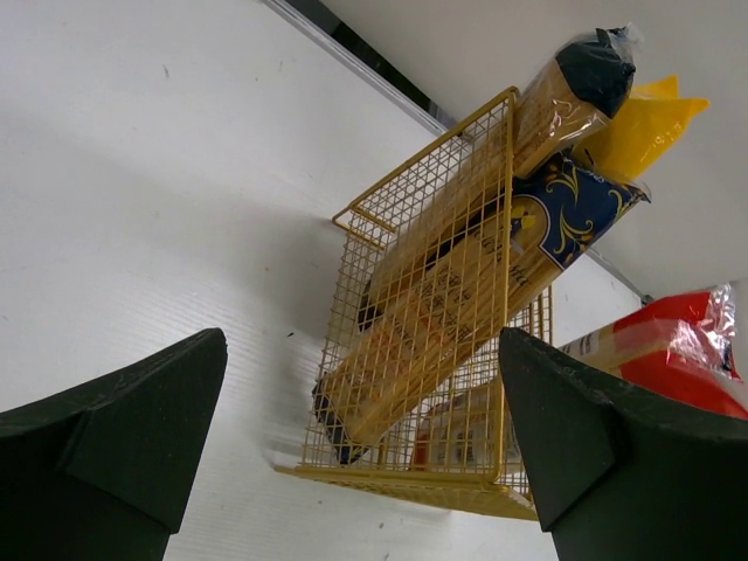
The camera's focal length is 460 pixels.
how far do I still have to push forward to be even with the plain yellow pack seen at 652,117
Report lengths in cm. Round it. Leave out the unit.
19
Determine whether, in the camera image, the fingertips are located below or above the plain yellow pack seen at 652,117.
below
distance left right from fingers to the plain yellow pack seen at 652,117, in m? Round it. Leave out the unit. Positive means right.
+0.19
